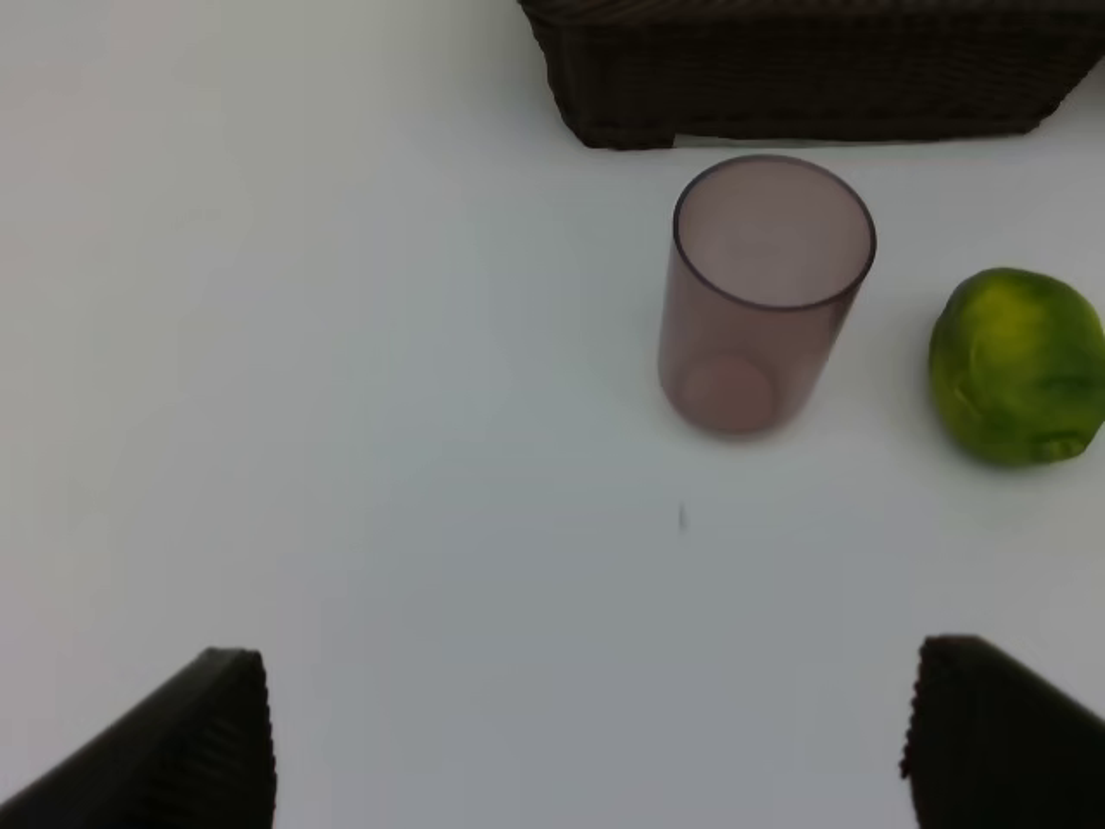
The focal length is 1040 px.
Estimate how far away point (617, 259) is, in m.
0.473
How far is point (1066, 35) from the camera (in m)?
0.441
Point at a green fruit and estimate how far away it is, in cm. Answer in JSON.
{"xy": [1019, 341], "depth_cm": 38.7}
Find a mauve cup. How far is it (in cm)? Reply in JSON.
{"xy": [772, 251], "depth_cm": 37.7}
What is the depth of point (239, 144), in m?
0.504
